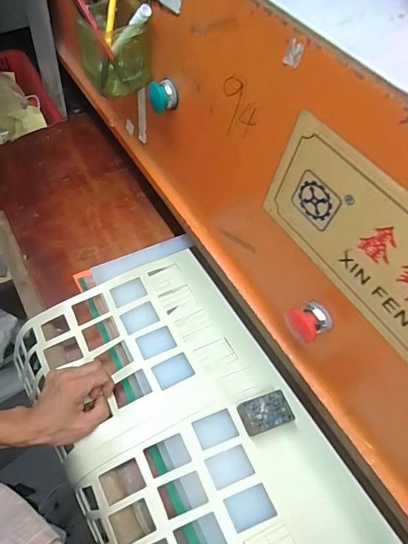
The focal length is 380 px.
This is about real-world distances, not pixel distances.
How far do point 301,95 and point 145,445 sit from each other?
0.430 metres

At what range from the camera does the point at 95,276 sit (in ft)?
2.056

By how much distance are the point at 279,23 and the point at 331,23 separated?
0.051 m

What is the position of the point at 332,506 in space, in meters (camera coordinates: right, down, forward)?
(0.141, 0.283, 0.512)

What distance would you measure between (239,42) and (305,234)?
18.4 centimetres

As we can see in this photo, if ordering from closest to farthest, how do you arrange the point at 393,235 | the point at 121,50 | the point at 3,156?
the point at 393,235
the point at 121,50
the point at 3,156

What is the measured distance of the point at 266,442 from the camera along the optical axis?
52.8 cm

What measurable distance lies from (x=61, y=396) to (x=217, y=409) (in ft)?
0.690

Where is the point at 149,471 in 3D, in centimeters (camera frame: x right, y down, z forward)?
(-7.7, 25.1, 48.1)

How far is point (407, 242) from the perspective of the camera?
31.2cm

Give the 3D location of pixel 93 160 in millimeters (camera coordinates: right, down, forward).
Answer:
(-251, -243, 793)

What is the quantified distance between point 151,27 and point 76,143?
0.442 metres

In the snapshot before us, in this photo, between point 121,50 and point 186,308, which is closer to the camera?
point 121,50

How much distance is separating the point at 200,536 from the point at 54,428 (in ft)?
0.706

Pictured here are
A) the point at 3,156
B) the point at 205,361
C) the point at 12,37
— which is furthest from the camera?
the point at 12,37

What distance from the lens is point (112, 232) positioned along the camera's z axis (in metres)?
0.714

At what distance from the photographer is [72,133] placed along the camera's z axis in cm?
84.5

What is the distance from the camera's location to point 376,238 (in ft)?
1.087

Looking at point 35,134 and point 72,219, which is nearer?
point 72,219

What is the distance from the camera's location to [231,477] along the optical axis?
0.495 metres

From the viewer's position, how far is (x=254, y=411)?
51.1 cm

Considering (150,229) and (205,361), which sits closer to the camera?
(205,361)

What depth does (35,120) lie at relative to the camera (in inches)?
38.66
